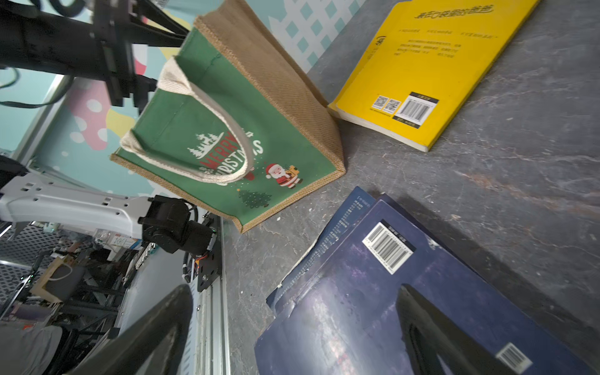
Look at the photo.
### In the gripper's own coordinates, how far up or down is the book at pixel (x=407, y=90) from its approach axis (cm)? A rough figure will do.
Up: 7 cm

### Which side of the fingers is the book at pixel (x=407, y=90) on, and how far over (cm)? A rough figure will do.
Right: 14 cm

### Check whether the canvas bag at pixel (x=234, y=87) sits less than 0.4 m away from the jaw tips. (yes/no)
Yes

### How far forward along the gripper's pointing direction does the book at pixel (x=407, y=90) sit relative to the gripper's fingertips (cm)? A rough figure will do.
22 cm

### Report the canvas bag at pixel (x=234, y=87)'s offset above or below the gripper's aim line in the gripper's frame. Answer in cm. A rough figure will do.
Up: 7 cm

